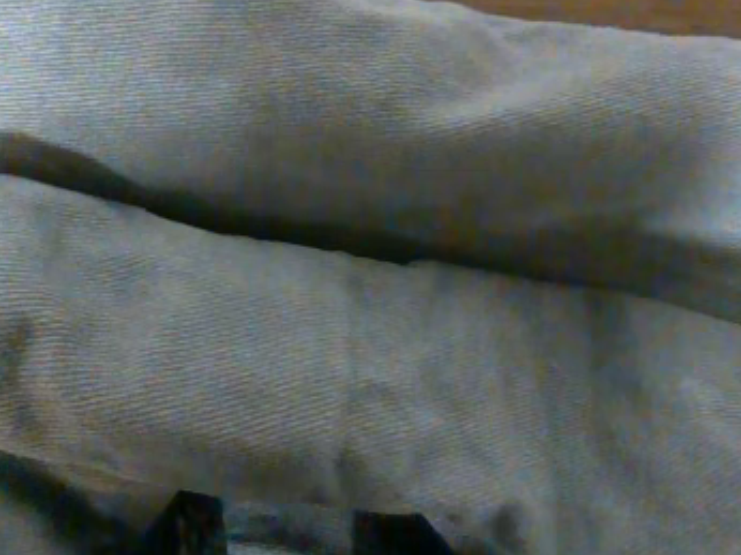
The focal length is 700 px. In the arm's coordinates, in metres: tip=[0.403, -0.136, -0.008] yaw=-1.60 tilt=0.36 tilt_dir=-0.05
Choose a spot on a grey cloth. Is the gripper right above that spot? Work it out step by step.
Grey cloth: pixel (656, 401)
Where the gripper would land: (281, 508)
Gap right in the image ≈ 0.049 m
Gap up in the image ≈ 0.018 m
Image right, in the arm's axes = (cos(yaw), sin(yaw)) = (cos(-1.60), sin(-1.60)) = (-0.029, -1.000)
Image up, in the arm's axes = (-sin(yaw), cos(yaw)) = (1.000, -0.029)
Move = gap right × image right + gap up × image up = 0.049 × (-0.029, -1.000) + 0.018 × (1.000, -0.029) = (0.017, -0.050) m
New position = tip + move = (0.403, -0.136) + (0.017, -0.050) = (0.420, -0.186) m
Distance to move = √(0.017² + (-0.050)²) = 0.053 m
Lined up (within 0.02 m)? 0.053 ≥ 0.02, so no
